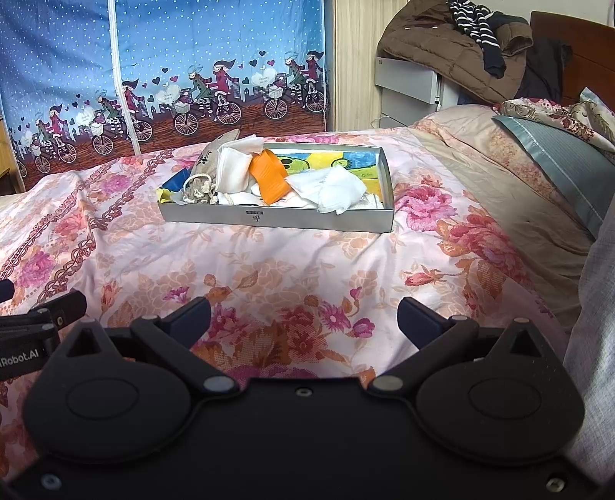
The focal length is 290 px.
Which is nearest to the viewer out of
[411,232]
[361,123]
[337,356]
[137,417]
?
[137,417]

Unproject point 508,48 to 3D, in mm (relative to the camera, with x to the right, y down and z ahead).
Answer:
(519, -520, 475)

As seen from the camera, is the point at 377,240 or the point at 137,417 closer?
the point at 137,417

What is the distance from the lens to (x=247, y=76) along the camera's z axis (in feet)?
2.959

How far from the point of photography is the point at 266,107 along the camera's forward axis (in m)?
0.997

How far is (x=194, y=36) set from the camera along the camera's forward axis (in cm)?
74.5

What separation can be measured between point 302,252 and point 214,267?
10.5 centimetres

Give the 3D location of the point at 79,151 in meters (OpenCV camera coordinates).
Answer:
(-0.929, -0.379, 0.814)

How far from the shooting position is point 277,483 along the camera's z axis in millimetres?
35

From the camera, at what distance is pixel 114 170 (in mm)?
608

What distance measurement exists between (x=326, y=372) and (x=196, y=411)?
0.191 metres

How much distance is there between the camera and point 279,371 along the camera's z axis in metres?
0.225

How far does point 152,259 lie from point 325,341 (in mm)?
249

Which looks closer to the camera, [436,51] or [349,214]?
[349,214]

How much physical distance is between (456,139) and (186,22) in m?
0.960

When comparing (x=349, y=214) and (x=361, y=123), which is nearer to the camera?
(x=349, y=214)

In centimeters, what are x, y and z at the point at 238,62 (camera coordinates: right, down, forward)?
(-26.6, -66.4, 86.0)

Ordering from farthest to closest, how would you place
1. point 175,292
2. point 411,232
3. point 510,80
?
point 510,80 → point 411,232 → point 175,292

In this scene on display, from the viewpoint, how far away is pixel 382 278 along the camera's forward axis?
0.997 ft

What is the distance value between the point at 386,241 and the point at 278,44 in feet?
3.041

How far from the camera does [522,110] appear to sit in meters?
0.481

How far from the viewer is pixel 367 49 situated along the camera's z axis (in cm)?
92.0

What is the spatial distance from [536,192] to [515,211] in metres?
0.117
